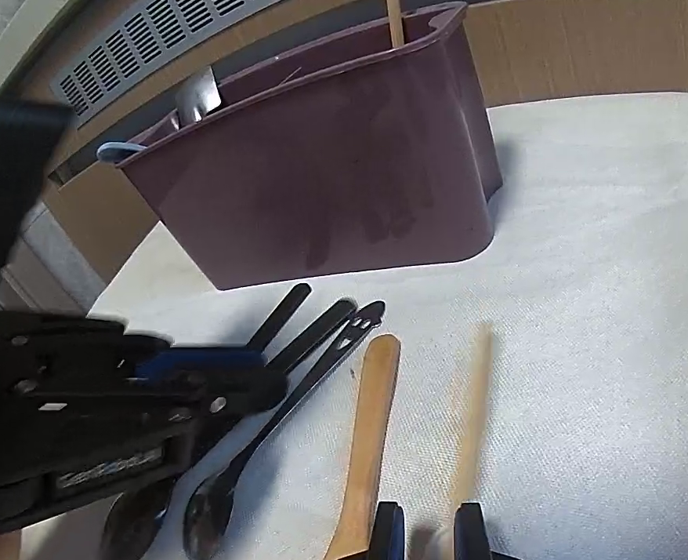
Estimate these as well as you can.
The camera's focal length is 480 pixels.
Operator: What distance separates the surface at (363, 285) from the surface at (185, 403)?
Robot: That's roughly 114mm.
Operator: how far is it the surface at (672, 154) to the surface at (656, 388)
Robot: Straight line: 160mm.
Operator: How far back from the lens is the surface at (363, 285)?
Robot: Roughly 235mm.
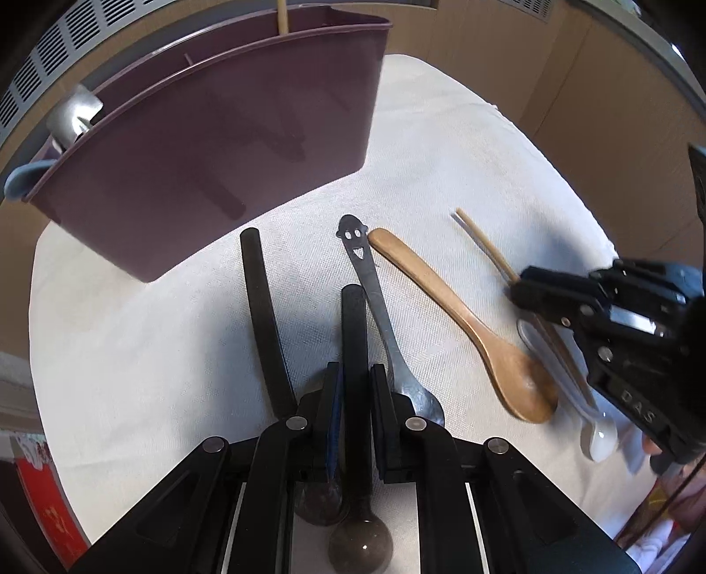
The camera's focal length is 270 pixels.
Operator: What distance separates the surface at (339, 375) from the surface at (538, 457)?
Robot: That's roughly 134mm.
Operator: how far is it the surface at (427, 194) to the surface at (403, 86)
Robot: Straight line: 159mm.
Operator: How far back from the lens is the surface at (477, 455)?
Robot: Roughly 66mm.
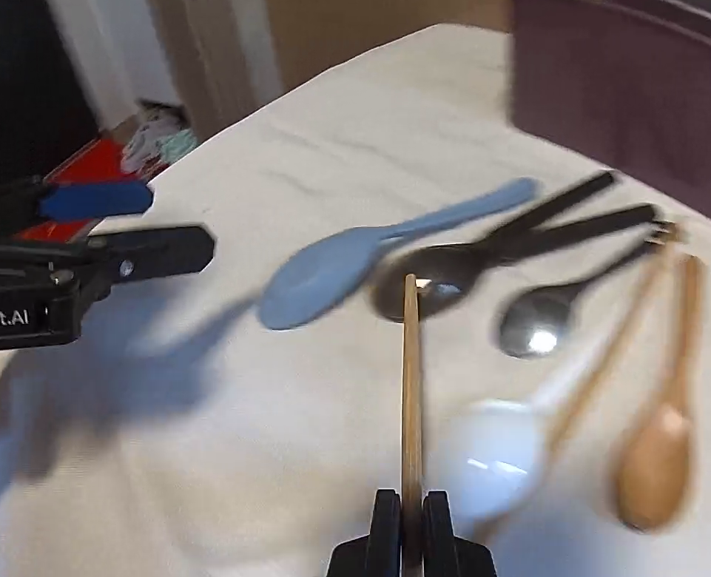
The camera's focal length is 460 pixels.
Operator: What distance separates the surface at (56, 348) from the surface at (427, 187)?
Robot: That's roughly 214mm.
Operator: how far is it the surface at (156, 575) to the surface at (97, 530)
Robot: Straight line: 35mm.
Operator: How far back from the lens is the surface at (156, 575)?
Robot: Roughly 123mm.
